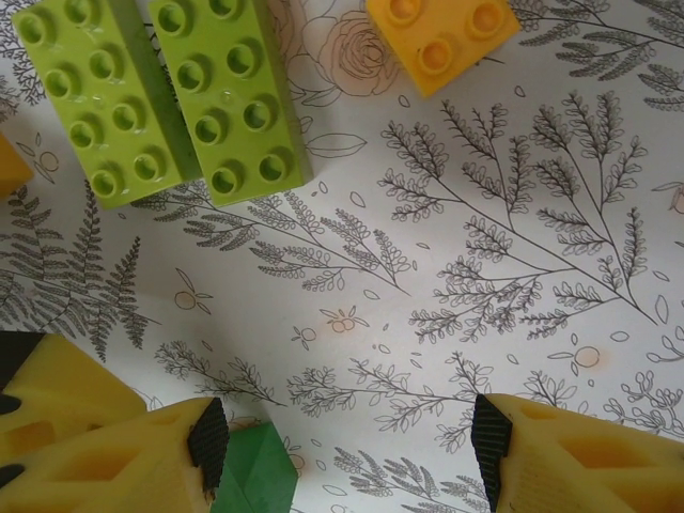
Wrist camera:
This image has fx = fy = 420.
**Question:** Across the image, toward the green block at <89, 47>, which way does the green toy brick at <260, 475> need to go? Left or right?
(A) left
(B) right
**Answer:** A

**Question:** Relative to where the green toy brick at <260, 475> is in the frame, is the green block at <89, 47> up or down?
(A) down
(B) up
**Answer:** B

